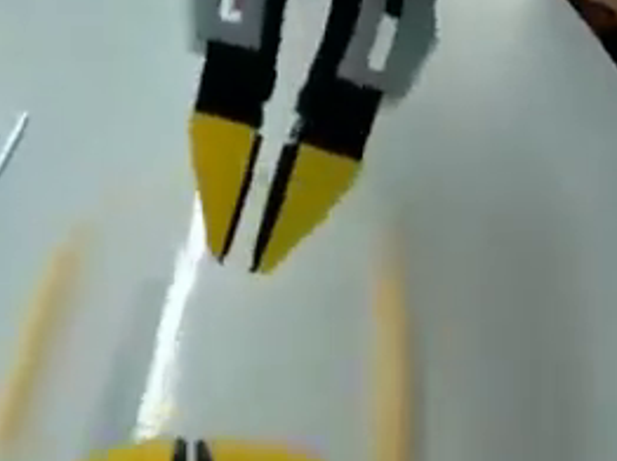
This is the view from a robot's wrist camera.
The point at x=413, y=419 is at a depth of 23.2 centimeters.
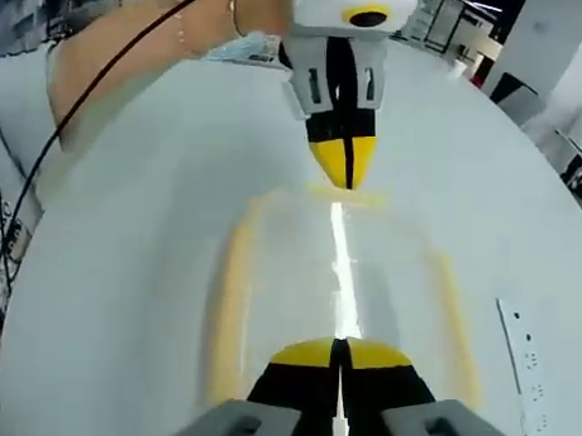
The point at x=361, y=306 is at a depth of 21.7 centimeters.
